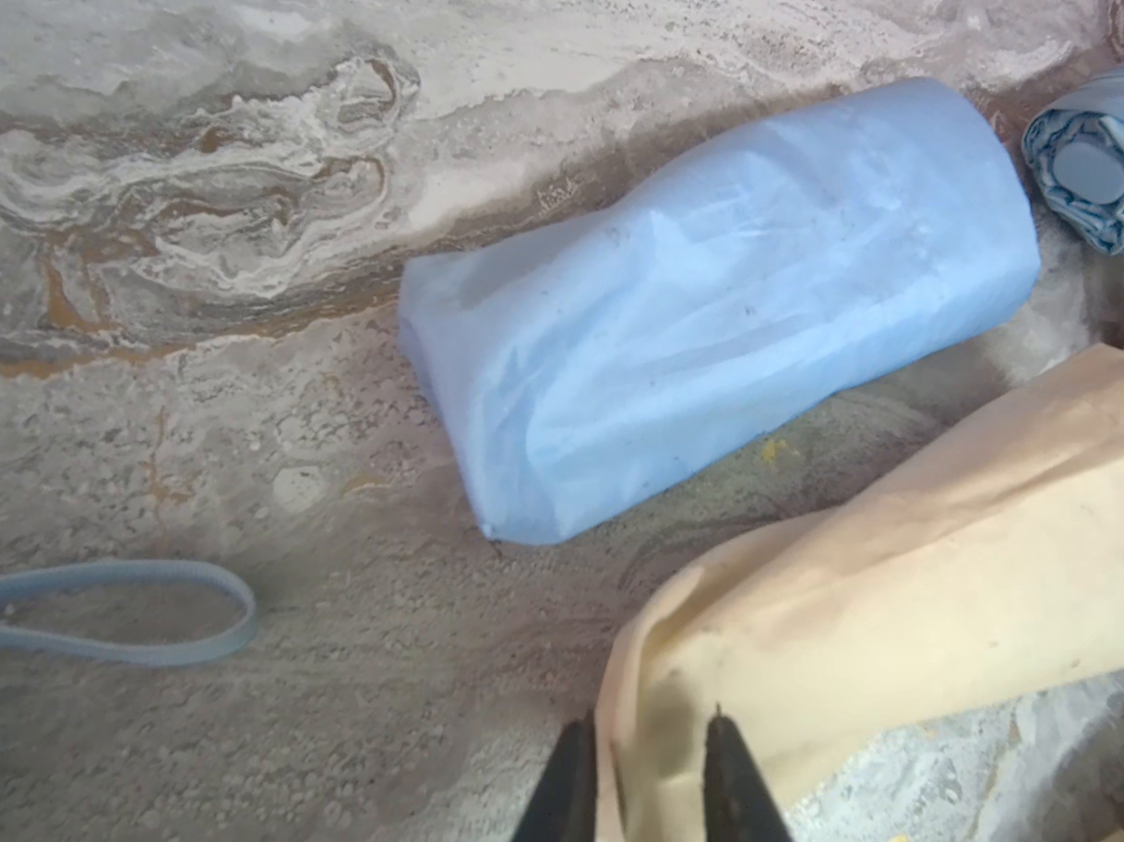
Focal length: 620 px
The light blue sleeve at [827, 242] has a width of 6 cm.
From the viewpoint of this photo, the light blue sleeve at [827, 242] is 14 cm away.
